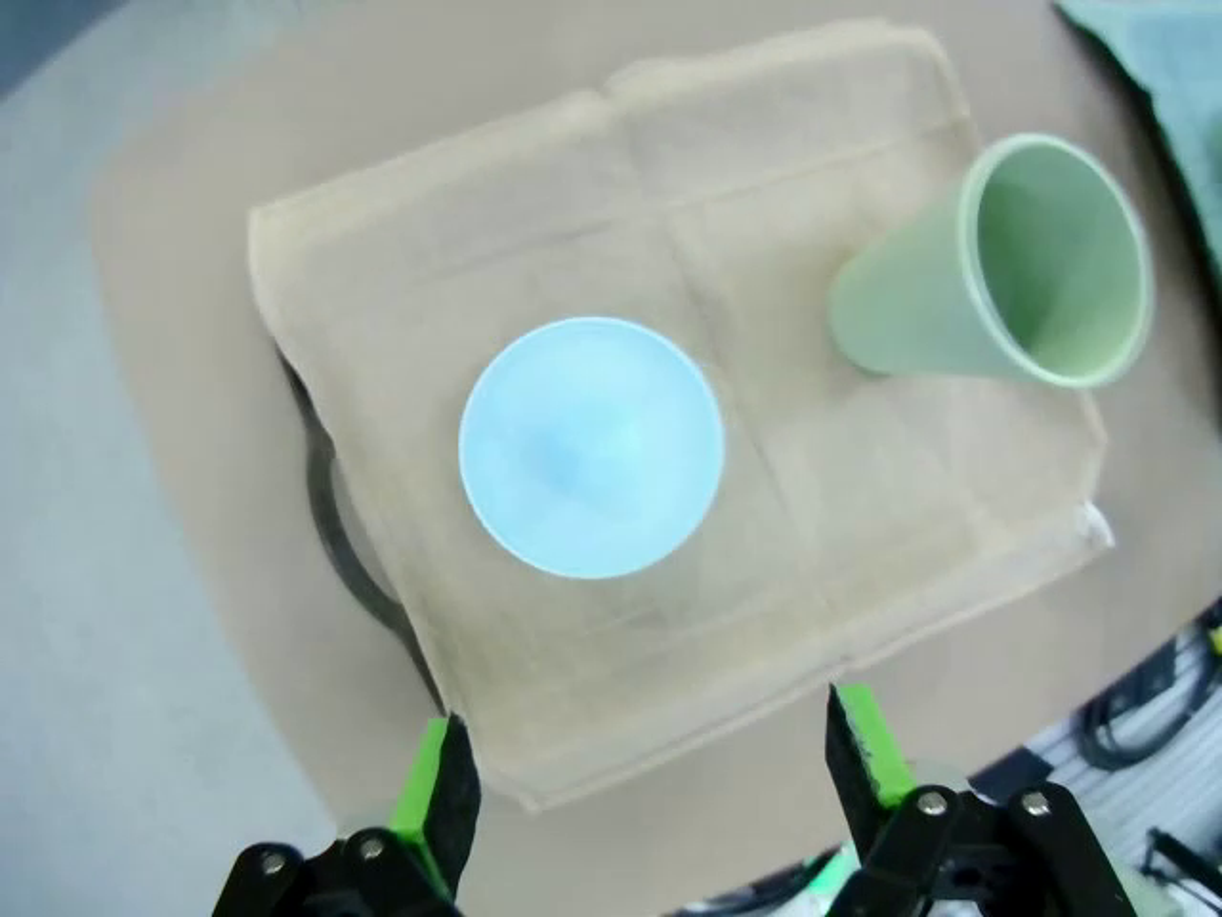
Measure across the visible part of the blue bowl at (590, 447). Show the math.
Real size ≈ 12.2 cm
Opposite edges: (591, 318), (591, 577)
Size in pixels = 577 - 318 = 259 px
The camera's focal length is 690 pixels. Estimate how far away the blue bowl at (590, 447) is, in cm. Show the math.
Distance = focal length × real size / size in pixels = 690 × 12.2 / 259 = 32.5 cm
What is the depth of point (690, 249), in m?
0.34
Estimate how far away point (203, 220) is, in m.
0.31
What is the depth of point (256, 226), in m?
0.31
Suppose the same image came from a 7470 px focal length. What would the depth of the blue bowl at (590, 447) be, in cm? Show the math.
Distance = focal length × real size / size in pixels = 7470 × 12.2 / 259 = 351.9 cm
